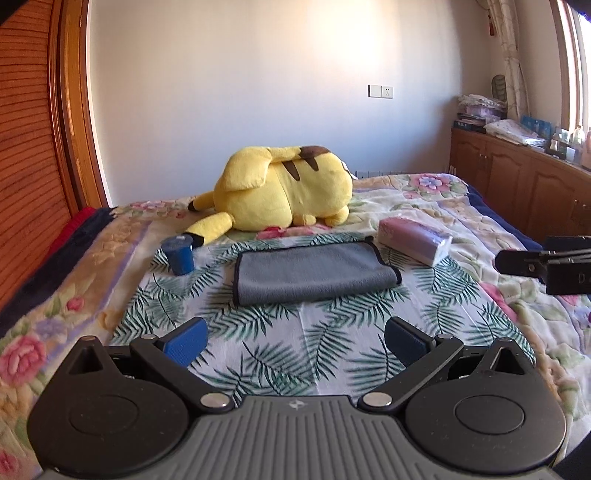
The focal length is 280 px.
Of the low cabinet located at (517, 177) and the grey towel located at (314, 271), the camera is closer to the grey towel.
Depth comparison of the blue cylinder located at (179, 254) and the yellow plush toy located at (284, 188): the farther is the yellow plush toy.
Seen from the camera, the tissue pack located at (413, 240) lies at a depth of 55.1 centimeters.
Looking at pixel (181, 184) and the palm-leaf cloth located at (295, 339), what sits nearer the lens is the palm-leaf cloth located at (295, 339).
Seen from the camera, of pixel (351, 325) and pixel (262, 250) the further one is pixel (262, 250).
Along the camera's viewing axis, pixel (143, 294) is 47.5 centimeters out.
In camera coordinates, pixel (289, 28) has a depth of 124.6 centimeters.
